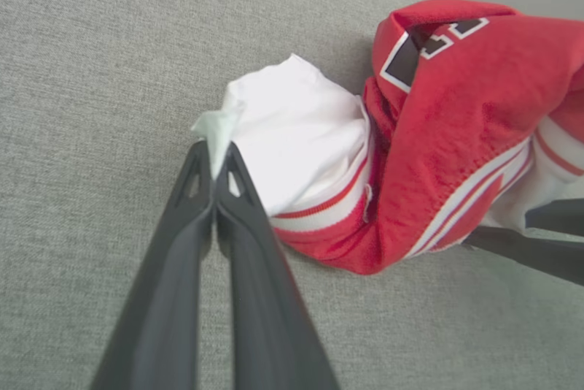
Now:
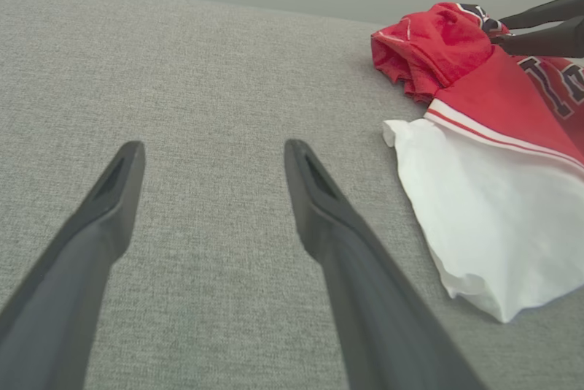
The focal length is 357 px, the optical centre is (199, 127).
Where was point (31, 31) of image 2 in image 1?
out of view
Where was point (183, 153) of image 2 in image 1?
[76, 89]
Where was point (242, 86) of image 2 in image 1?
[173, 1]
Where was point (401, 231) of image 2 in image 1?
hidden
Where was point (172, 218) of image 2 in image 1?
[46, 183]
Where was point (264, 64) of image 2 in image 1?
out of view
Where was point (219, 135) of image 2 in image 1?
[129, 69]
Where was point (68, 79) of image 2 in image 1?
out of view
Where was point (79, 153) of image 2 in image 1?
out of view
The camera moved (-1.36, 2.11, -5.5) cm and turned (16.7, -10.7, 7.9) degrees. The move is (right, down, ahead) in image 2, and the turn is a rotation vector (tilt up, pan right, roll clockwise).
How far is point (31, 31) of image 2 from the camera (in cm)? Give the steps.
Same point in image 1: out of view, so can't triangulate
Estimated depth: about 30.5 cm
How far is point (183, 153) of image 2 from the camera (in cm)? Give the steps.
Same point in image 1: (76, 89)
Lens distortion: small
Corrected for the turn = (76, 89) rotated by (-16.7, 10.7, -7.9) degrees = (149, 206)
Parallax in y = 206 - 153 = 53 px
Pixels from centre = 206 - 127 = 79 px
Depth = (focal length * move down - pixels from centre * move ahead) / parallax = (357 * 2.11 - 79 * (-5.5)) / 53 = (753.27 - (-434.5)) / 53 = 1187.77 / 53 = 22.4 cm
